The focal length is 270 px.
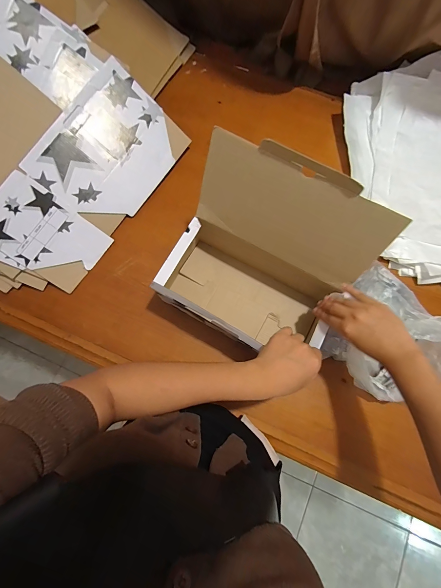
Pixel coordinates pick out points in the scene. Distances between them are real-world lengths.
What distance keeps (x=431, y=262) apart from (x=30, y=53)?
32.14 inches

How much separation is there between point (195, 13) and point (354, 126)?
0.541 metres

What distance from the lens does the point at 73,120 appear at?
1.673ft

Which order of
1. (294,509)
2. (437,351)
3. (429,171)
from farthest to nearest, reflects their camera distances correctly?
(294,509)
(429,171)
(437,351)

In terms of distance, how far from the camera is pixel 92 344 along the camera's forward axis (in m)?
0.526

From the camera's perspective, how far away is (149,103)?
0.553 meters

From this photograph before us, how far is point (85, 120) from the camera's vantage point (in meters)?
0.518

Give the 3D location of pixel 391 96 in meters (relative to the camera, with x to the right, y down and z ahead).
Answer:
(0.362, -0.416, 0.576)

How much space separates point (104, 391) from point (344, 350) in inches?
15.27

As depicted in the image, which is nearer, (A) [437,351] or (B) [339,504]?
(A) [437,351]

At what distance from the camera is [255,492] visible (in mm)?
276

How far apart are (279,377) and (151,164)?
49.6 cm

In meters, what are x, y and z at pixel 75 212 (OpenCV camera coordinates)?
(-0.285, -0.160, 0.538)

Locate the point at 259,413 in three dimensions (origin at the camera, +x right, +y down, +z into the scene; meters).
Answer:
(0.070, 0.213, 0.487)

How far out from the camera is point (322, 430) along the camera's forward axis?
18.98 inches

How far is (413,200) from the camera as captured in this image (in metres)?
0.557

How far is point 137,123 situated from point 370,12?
0.497 m

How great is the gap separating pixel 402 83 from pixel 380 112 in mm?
62

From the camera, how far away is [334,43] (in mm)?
591

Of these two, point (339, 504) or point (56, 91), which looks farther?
point (339, 504)

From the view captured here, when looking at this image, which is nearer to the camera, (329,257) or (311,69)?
(329,257)

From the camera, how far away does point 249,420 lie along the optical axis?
1.559 feet

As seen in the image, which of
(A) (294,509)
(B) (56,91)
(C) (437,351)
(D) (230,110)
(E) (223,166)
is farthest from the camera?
(A) (294,509)
